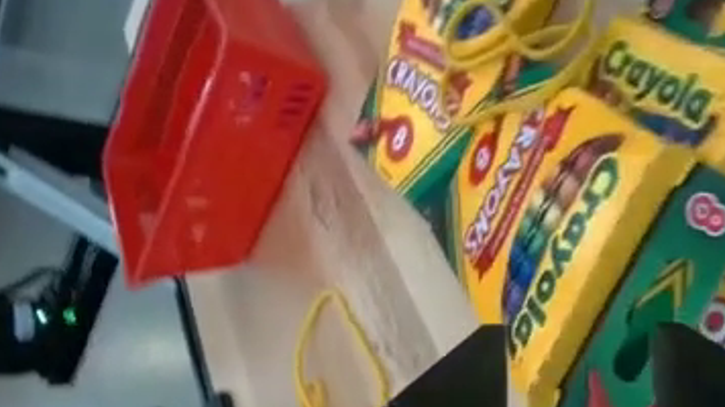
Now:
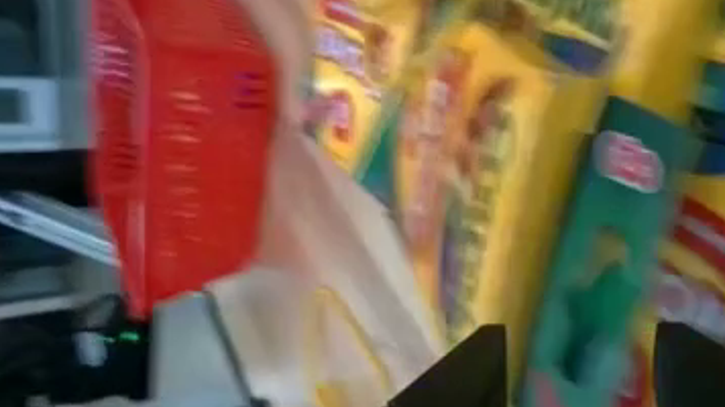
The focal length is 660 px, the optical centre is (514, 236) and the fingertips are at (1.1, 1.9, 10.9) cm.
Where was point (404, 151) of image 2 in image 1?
[466, 178]
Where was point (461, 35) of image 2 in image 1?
[557, 94]
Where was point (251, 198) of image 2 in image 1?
[269, 197]
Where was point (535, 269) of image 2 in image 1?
[607, 283]
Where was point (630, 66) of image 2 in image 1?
[713, 143]
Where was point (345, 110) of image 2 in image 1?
[402, 134]
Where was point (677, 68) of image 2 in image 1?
out of view
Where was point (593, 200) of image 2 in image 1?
[666, 237]
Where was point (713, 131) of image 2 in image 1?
out of view
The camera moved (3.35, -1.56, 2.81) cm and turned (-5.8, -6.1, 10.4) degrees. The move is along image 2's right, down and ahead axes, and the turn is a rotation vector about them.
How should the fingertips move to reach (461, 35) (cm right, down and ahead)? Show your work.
Match in image 1: (557, 94)
Lens distortion: small
Without the rotation = (557, 94) rotated by (5.8, 6.1, -10.4) degrees = (596, 8)
Disparity in x = 596 − 461 = 135 px
Pixels from centre = 596 − 514 = 82 px
Depth = (focal length × move right − pixels from centre × move ahead) / disparity = (660 × 3.35 − 82 × 2.81) / 135 = (2211 − 230.42) / 135 = 1980.58 / 135 = 14.7 cm
Right of the camera = (x − centre x) × depth / focal length = (461 − 514) × 14.7 / 660 = -1.2 cm
Down from the camera = (y − centre y) × depth / focal length = (35 − 236) × 14.7 / 660 = -4.5 cm
Offset = (right, down, depth) − fingertips = (-1.2, -4.5, 14.7) − (1.1, 1.9, 10.9) = (-2.3, -6.4, 3.8) cm
If I closed now, would that point be between the fingertips? no
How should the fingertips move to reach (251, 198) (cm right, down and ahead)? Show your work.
Match in image 1: (269, 197)
Lens distortion: small
Without the rotation = (269, 197) rotated by (5.8, 6.1, -10.4) degrees = (335, 170)
Disparity in x = 335 − 251 = 84 px
Pixels from centre = 335 − 514 = -179 px
Depth = (focal length × move right − pixels from centre × move ahead) / disparity = (660 × 3.35 − (-179) × 2.81) / 84 = (2211 − (-502.99)) / 84 = 2713.99 / 84 = 32.3 cm
Right of the camera = (x − centre x) × depth / focal length = (251 − 514) × 32.3 / 660 = -12.9 cm
Down from the camera = (y − centre y) × depth / focal length = (198 − 236) × 32.3 / 660 = -1.9 cm
Offset = (right, down, depth) − fingertips = (-12.9, -1.9, 32.3) − (1.1, 1.9, 10.9) = (-14.0, -3.8, 21.4) cm
If I closed now, would that point be between the fingertips? no
